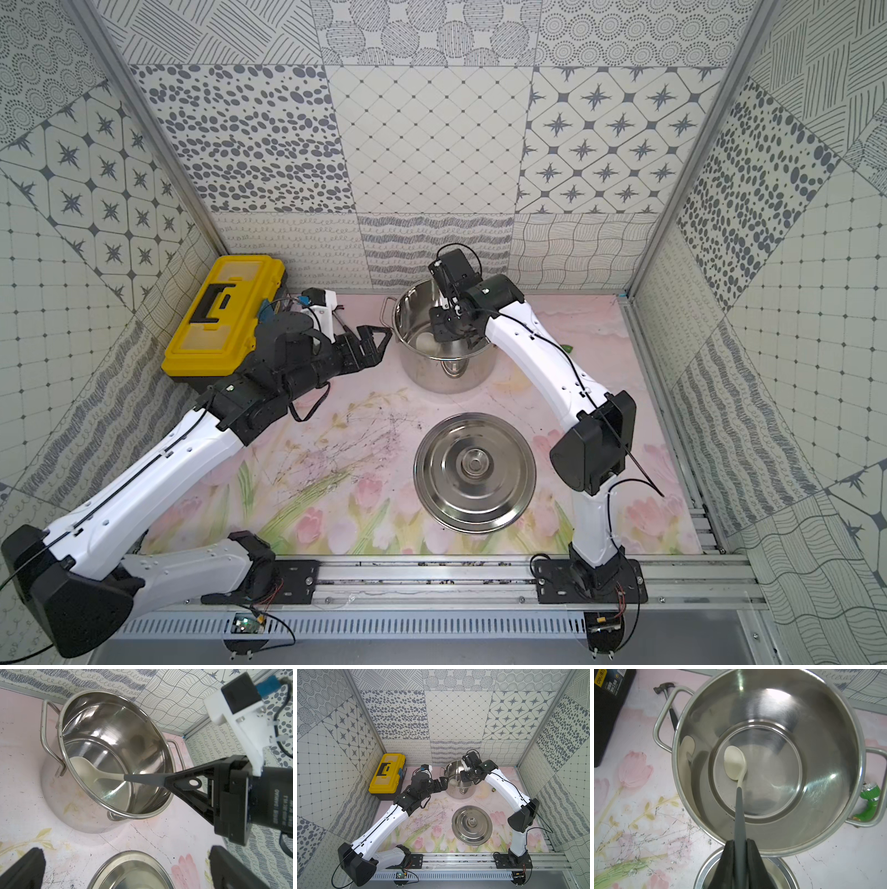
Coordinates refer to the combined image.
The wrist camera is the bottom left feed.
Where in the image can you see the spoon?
[82, 771]

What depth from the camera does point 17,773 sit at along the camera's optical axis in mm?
335

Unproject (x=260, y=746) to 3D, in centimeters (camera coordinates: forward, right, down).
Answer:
(18.5, 11.2, -3.2)

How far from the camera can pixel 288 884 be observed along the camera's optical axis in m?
0.653

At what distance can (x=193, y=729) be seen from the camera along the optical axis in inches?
34.53

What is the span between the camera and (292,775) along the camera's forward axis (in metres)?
0.170

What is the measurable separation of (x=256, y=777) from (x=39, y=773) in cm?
39.0

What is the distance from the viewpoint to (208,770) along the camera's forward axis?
20.1cm

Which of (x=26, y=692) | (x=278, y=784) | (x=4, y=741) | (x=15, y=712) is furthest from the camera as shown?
(x=26, y=692)

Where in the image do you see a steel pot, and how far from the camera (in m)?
(102, 723), 0.434 m

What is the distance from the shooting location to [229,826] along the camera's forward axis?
0.176m

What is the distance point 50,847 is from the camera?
0.333 metres

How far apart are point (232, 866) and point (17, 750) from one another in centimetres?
42.7

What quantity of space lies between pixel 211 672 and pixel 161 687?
7.03 inches

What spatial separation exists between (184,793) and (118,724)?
0.945ft

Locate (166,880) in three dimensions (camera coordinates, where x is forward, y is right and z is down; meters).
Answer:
(0.478, 0.044, 0.236)

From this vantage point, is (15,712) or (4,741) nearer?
(4,741)

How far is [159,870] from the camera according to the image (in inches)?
18.72

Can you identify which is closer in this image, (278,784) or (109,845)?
(278,784)
